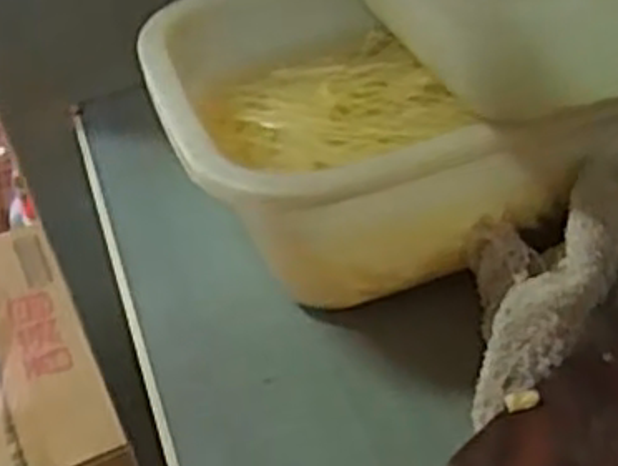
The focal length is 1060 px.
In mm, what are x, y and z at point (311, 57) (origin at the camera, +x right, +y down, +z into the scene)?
(2, -102, 614)

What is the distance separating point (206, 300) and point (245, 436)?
9.6 cm

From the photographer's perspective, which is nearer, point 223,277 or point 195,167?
point 195,167

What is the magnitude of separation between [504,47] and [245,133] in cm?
17.7

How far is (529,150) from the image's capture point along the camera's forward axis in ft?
1.564

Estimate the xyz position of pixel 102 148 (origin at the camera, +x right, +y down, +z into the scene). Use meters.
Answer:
(-0.127, -0.052, 0.675)

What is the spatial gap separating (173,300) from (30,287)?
2.213 feet

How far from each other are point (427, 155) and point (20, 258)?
34.08 inches

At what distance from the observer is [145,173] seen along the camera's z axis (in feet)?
2.118

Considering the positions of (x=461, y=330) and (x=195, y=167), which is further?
(x=461, y=330)

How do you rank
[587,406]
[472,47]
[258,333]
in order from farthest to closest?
[258,333], [472,47], [587,406]

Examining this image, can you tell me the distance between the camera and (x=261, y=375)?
0.514m

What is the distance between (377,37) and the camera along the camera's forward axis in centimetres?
62.0

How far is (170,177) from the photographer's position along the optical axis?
0.646m

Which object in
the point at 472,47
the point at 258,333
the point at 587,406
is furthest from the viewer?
the point at 258,333

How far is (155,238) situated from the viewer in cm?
61.1

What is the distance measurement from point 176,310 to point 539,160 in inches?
8.39

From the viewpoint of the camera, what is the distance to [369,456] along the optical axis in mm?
471

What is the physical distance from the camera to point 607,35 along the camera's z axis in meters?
0.433

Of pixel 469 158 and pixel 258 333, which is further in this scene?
pixel 258 333

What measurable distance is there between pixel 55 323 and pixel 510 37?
798 millimetres

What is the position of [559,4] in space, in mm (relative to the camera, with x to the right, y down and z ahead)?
(102, -94, 422)

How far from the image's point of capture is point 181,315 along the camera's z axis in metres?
0.573
